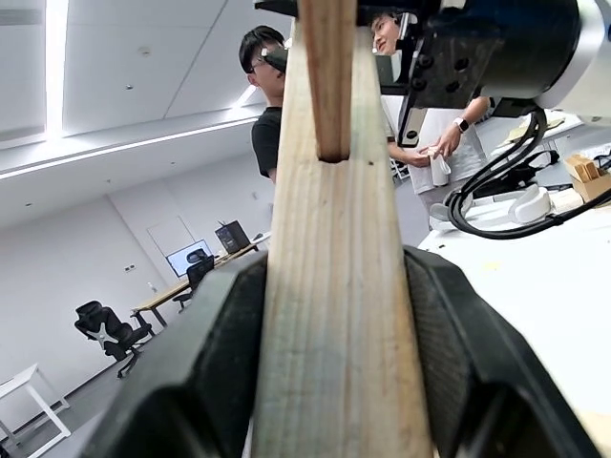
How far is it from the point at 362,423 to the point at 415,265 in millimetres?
39

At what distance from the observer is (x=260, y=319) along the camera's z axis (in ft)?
0.243

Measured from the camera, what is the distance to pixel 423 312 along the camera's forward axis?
0.230 feet

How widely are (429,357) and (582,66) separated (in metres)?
0.206

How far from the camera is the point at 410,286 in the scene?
0.079 meters

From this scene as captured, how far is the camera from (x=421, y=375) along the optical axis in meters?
0.068

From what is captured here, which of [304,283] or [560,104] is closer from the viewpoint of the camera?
[304,283]

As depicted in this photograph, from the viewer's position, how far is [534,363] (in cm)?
5.3

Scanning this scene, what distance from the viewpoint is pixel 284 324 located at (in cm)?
7.4

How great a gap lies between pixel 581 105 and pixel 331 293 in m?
0.221

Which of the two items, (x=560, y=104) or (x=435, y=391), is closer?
(x=435, y=391)

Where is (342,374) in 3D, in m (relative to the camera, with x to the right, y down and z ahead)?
(0.005, 0.031, 0.069)

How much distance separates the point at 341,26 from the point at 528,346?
78 millimetres

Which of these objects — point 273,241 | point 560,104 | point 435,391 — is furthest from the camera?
point 560,104

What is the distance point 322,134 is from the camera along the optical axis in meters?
0.091

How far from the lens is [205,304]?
63 mm

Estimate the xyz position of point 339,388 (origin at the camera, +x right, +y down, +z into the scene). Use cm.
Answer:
(0.4, 3.4, 6.7)

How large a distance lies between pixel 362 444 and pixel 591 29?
0.777 feet

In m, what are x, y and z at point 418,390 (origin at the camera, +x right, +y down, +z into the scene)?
(0.023, 0.034, 0.067)

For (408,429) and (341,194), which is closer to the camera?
(408,429)

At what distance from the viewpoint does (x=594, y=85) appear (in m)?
0.170

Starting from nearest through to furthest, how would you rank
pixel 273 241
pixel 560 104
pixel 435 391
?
pixel 435 391 → pixel 273 241 → pixel 560 104

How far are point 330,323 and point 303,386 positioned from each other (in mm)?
16
